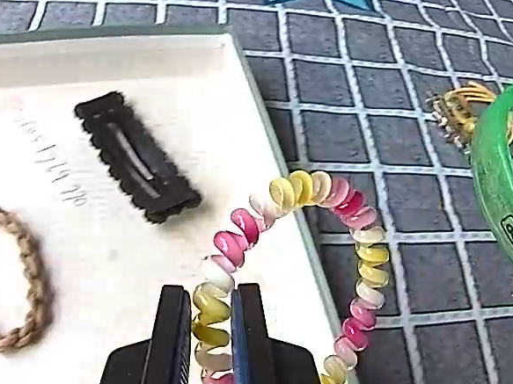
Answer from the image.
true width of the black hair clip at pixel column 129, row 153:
2.6 cm
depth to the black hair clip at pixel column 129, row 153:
25.1 cm
